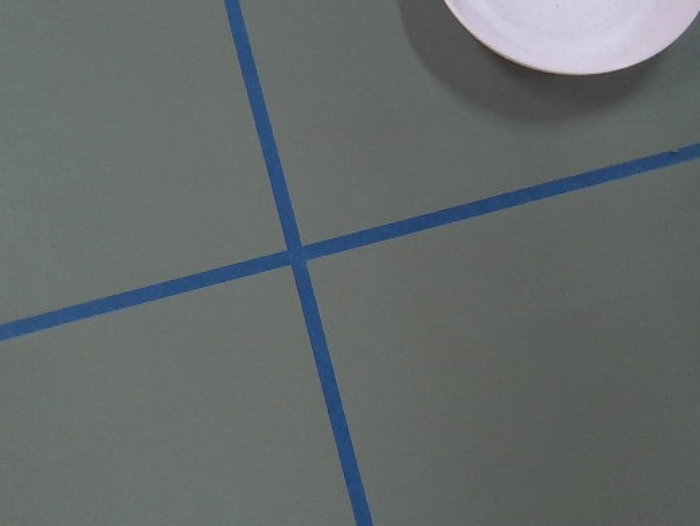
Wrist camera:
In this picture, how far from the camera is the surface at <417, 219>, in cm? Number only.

42.6

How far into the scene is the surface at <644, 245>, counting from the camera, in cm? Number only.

42.0

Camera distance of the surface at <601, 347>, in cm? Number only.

41.1

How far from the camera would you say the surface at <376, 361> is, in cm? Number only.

41.4

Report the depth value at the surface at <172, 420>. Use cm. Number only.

41.1

